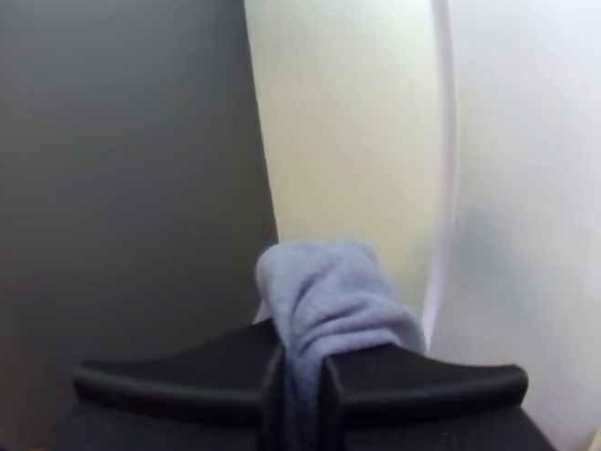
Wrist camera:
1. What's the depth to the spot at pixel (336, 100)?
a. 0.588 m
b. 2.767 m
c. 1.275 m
a
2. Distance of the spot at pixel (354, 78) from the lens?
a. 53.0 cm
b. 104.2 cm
a
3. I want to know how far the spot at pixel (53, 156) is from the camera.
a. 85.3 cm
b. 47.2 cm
b
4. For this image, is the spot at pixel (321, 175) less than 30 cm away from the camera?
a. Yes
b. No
b
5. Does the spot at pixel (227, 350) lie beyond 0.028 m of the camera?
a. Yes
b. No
a
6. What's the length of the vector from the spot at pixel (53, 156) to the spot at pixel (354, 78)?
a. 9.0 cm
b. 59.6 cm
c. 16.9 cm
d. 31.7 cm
b
